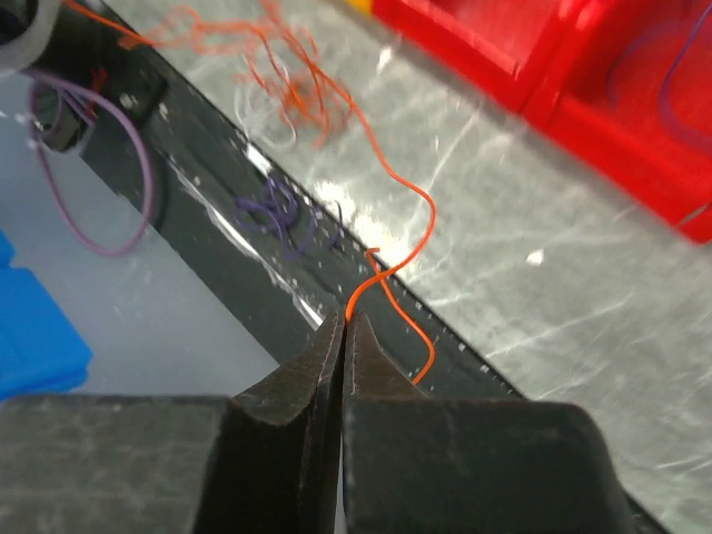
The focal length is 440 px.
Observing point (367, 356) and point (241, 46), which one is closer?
point (367, 356)

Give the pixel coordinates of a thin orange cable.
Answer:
(385, 273)

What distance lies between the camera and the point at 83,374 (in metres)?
0.427

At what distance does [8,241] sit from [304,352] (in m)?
0.520

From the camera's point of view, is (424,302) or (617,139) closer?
(617,139)

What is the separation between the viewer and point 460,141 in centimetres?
29.9

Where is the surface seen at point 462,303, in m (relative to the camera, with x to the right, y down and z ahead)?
(0.068, 0.027, 0.303)

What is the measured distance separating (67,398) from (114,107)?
1.388 feet

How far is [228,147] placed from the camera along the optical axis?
366mm

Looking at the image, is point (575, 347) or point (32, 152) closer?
point (575, 347)

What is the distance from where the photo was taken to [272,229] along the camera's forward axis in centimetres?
35.3

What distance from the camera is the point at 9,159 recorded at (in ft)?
1.518

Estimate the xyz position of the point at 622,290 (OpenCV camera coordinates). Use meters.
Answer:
(0.159, 0.016, 0.268)

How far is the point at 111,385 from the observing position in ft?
1.379

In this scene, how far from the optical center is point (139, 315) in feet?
1.325

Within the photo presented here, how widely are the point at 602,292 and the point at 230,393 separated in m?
0.295

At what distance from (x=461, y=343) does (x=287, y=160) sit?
0.193 m

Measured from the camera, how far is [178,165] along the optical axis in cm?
38.4
